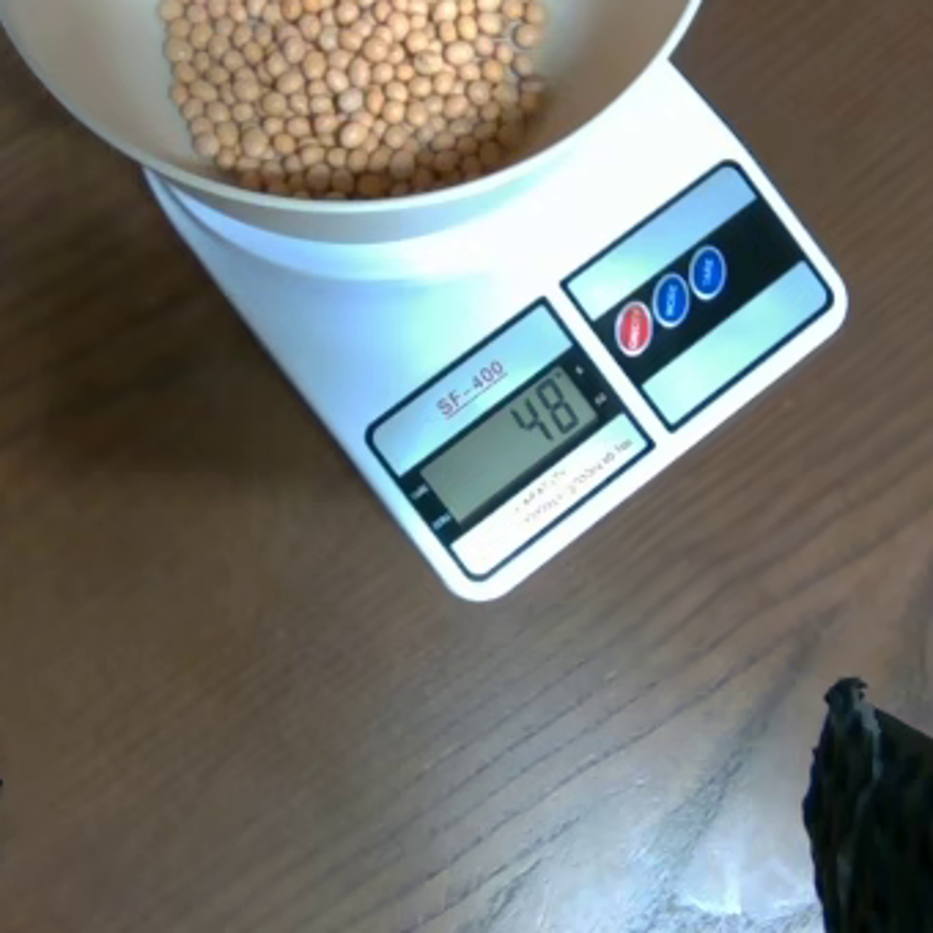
From the hand's current position, the scale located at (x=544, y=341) is to the right.
The display located at (x=544, y=415) is positioned to the gripper's right.
